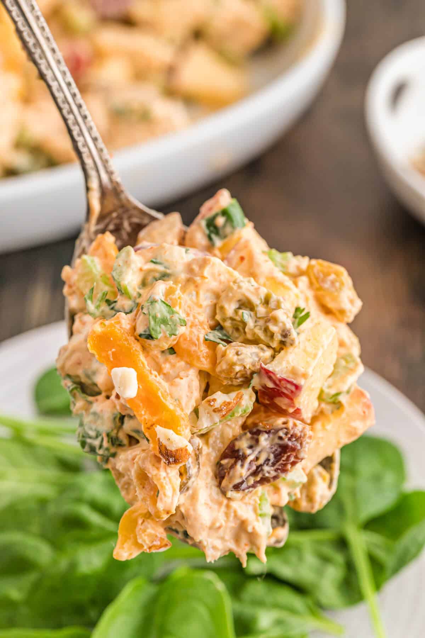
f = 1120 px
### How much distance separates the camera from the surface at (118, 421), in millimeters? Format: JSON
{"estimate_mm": 187}

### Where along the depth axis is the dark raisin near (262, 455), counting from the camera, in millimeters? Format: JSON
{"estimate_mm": 180}

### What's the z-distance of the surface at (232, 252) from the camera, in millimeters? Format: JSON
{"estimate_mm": 201}

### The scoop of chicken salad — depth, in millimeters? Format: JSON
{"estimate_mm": 187}

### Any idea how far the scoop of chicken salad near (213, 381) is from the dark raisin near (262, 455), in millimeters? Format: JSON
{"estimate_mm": 16}

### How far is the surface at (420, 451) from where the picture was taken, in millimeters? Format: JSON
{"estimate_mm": 256}

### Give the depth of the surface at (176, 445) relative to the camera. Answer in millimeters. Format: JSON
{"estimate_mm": 173}

